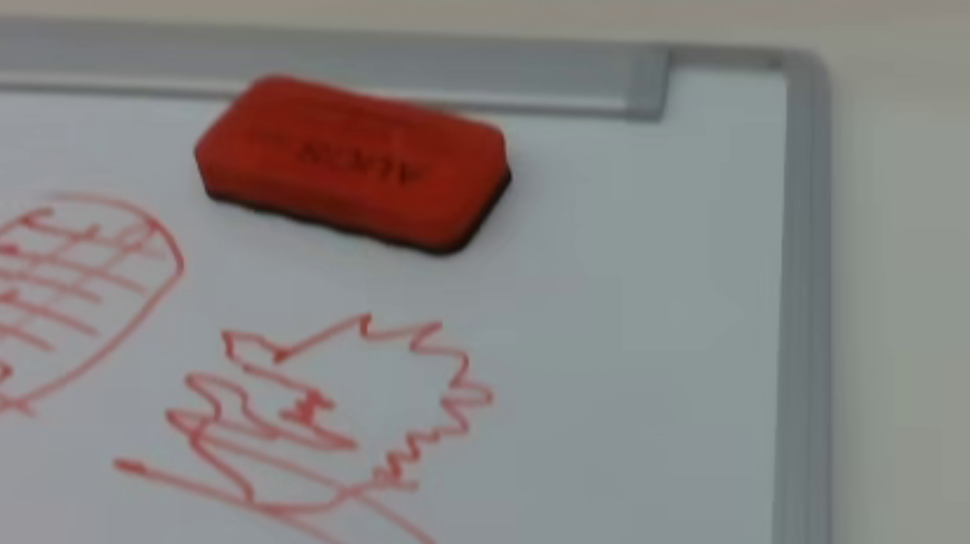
| spiky scribble position in the image | (319,432) |
| grey tray strip (x, y) | (57,45) |
| the whiteboard at (804,458) distance from viewpoint | 442 millimetres |
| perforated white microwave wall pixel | not in the image |
